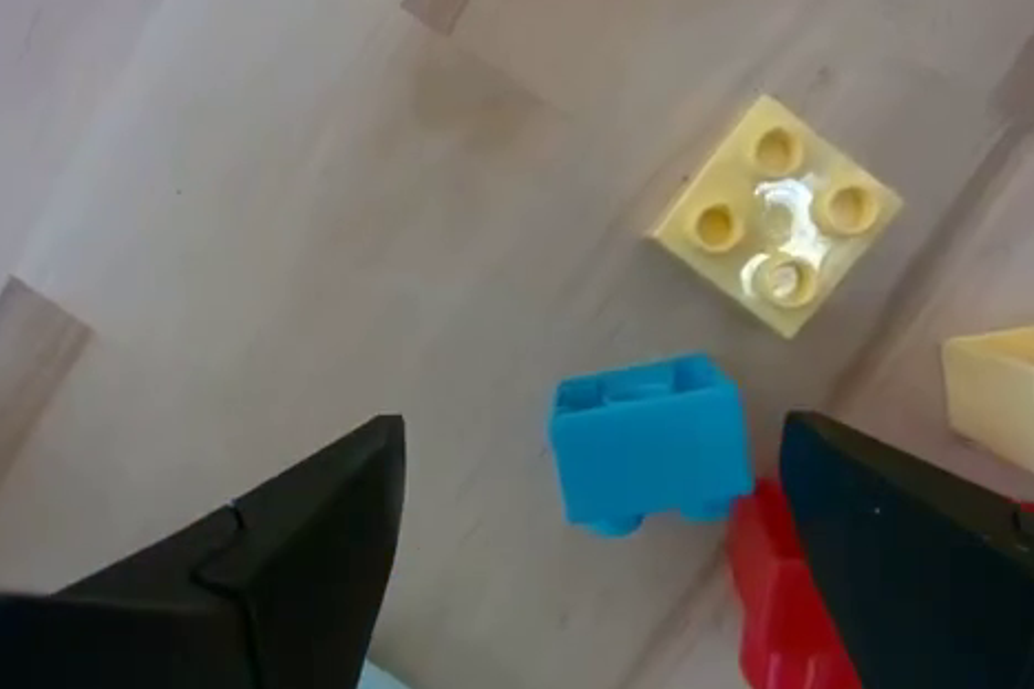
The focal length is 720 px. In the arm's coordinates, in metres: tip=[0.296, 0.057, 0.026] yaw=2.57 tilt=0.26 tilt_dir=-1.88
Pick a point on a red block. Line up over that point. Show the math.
Red block: at (772, 573)
Going straight down, the gripper lands at: (597, 423)
Offset right in the picture ≈ 0.030 m
Offset up in the picture ≈ -0.027 m
Picture right, in the arm's axes = (cos(yaw), sin(yaw)) = (cos(2.57), sin(2.57)) = (-0.841, 0.541)
Picture up, in the arm's axes = (-sin(yaw), cos(yaw)) = (-0.541, -0.841)
Move = offset right * picture right + offset up * picture up = 0.030 * (-0.841, 0.541) + (-0.027) * (-0.541, -0.841) = (-0.011, 0.039) m
Goal = tip + move = (0.296, 0.057) + (-0.011, 0.039) = (0.285, 0.096) m
Length of the move = sqrt((-0.011)^2 + 0.039^2) = 0.041 m
Lined up before the move (within 0.02 m)? 0.041 >= 0.02, so no
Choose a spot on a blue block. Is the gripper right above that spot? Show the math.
Blue block: at (648, 442)
Going straight down, the gripper lands at: (597, 423)
Offset right in the picture ≈ 0.009 m
Offset up in the picture ≈ -0.003 m
Picture right, in the arm's axes = (cos(yaw), sin(yaw)) = (cos(2.57), sin(2.57)) = (-0.841, 0.541)
Picture up, in the arm's axes = (-sin(yaw), cos(yaw)) = (-0.541, -0.841)
Move = offset right * picture right + offset up * picture up = 0.009 * (-0.841, 0.541) + (-0.003) * (-0.541, -0.841) = (-0.006, 0.007) m
Goal = tip + move = (0.296, 0.057) + (-0.006, 0.007) = (0.290, 0.064) m
Length of the move = sqrt((-0.006)^2 + 0.007^2) = 0.009 m
Lined up (within 0.02 m)? 0.009 < 0.02, so yes
